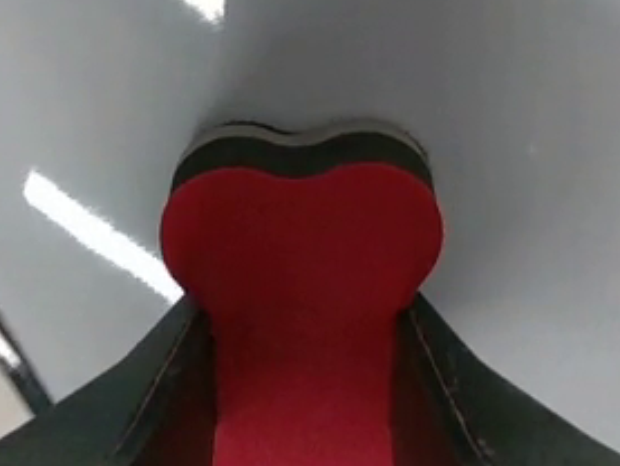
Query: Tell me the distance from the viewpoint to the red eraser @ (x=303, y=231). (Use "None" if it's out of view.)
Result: 120 millimeters
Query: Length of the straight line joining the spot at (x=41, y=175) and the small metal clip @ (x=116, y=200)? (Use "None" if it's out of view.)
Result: None
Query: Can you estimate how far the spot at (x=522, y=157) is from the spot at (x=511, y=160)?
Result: 2 millimeters
